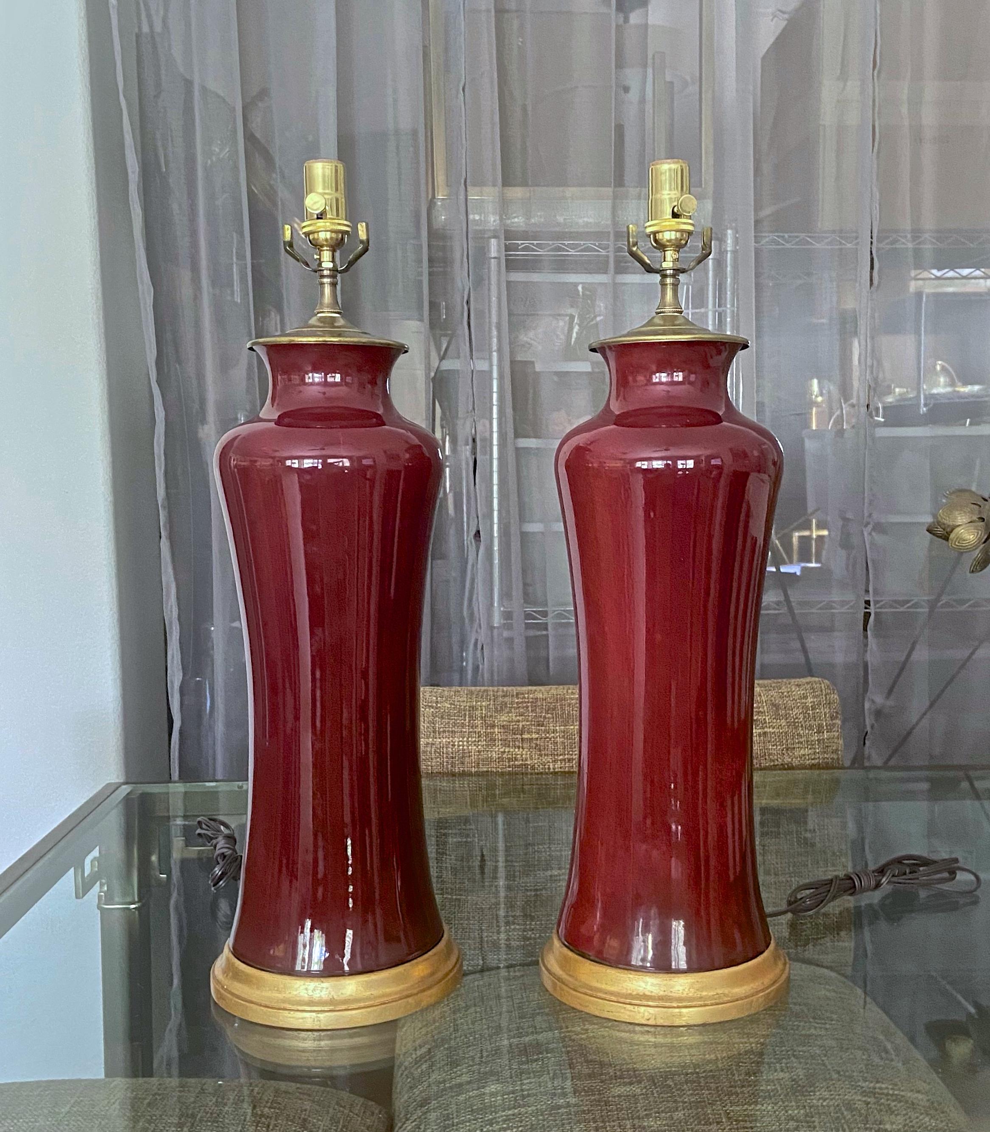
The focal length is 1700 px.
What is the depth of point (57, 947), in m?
1.539
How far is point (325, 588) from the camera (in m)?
1.288
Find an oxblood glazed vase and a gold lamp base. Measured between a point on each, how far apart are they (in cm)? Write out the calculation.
Oxblood glazed vase: at (668, 660), depth ≈ 128.3 cm
Gold lamp base: at (662, 988), depth ≈ 129.6 cm
Offset in the image plane ≈ 25.1 cm
Depth offset = 129.6 − 128.3 = 1.3 cm
Total distance = √(offset in the image plane² + depth offset²) = √(25.1² + 1.3²) = 25.1 cm
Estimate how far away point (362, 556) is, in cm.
128.9
